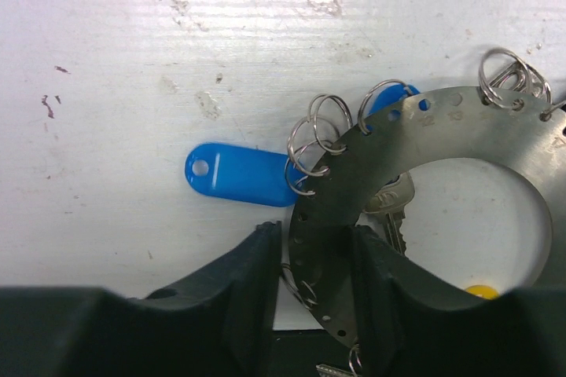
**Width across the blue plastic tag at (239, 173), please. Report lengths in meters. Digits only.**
0.022

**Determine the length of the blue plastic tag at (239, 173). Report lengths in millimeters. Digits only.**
41

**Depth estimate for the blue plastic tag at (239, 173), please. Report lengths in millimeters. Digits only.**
137

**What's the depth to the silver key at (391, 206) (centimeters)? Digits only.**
14.4

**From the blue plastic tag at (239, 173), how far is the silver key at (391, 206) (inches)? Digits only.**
2.5

